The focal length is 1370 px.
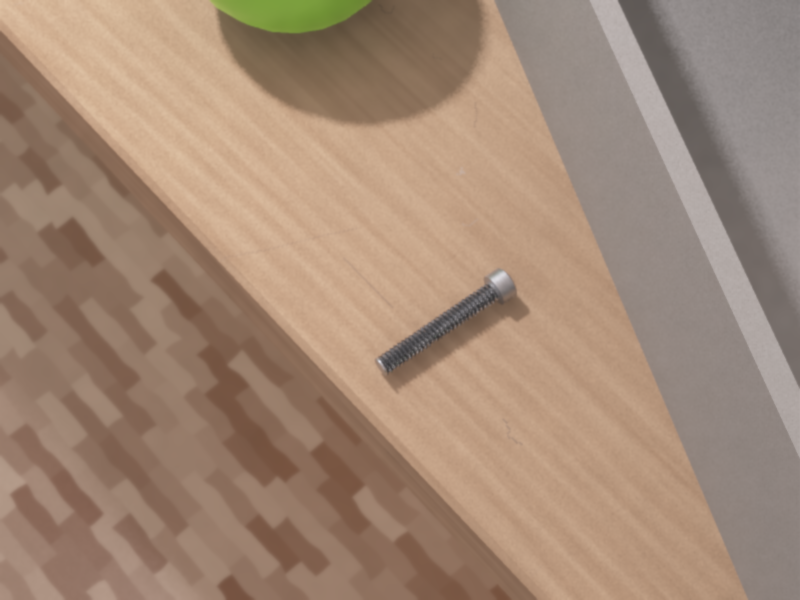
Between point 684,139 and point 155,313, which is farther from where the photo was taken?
point 155,313

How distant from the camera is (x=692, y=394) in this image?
0.345 m

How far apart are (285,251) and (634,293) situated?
99 mm

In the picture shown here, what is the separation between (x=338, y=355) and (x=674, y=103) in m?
0.126

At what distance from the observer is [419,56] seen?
0.417 m

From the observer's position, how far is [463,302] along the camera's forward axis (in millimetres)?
376

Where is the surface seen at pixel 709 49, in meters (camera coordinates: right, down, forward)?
(0.093, -0.076, 0.413)

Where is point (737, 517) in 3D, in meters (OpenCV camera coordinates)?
(0.083, 0.054, 0.338)

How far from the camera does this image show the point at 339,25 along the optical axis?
0.421 metres

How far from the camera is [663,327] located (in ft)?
1.155

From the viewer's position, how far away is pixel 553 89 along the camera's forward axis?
388mm

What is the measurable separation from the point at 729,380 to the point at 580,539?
0.218 feet

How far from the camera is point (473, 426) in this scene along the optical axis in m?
0.368

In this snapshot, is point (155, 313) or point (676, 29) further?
point (155, 313)

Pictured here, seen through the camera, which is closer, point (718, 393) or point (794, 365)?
point (718, 393)

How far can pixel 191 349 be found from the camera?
1.135m

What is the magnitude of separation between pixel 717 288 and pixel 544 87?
0.113 m
